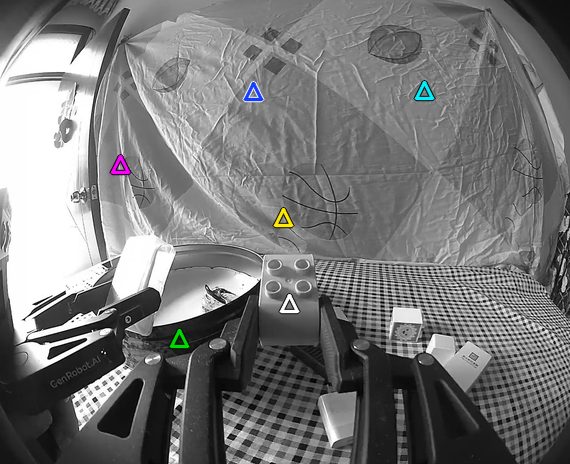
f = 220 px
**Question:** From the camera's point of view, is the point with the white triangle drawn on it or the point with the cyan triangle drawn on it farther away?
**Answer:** The point with the cyan triangle drawn on it.

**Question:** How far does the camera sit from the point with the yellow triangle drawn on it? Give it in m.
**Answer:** 0.468 m.

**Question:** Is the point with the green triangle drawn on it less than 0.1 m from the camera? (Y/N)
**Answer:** N.

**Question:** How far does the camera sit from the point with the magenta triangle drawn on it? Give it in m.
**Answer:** 0.516 m.

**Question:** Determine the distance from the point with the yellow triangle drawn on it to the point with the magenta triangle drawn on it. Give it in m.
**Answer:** 0.569 m.

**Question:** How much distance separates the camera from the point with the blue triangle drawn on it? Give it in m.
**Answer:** 0.378 m.

